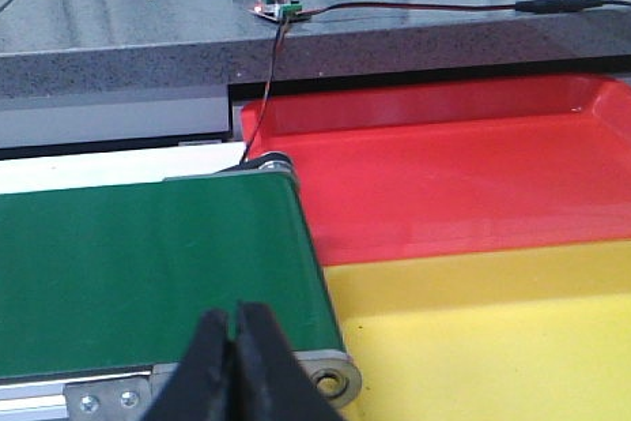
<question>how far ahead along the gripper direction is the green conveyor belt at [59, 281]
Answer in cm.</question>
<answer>17.6</answer>
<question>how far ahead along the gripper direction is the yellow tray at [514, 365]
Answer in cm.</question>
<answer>18.7</answer>
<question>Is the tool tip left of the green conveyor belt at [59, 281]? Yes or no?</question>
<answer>no</answer>
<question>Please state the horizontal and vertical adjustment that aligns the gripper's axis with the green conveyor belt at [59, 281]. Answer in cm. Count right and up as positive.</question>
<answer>-8.3, -8.4</answer>
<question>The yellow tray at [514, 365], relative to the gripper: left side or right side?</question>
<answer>right</answer>
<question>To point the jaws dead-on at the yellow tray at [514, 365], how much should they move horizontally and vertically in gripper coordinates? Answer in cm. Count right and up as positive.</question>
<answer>13.9, -13.7</answer>
